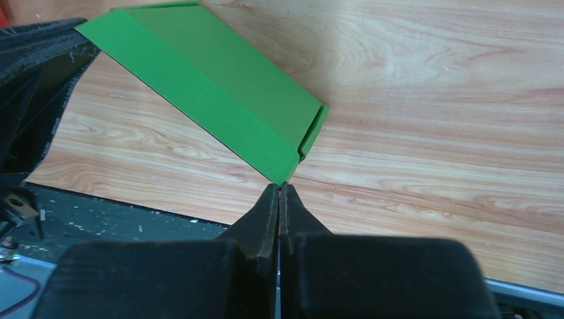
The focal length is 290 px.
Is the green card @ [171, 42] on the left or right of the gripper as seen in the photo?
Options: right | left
left
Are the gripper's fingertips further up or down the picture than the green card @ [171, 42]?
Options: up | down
down
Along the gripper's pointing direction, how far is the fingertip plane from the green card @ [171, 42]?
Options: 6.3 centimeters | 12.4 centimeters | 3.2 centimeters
6.3 centimeters
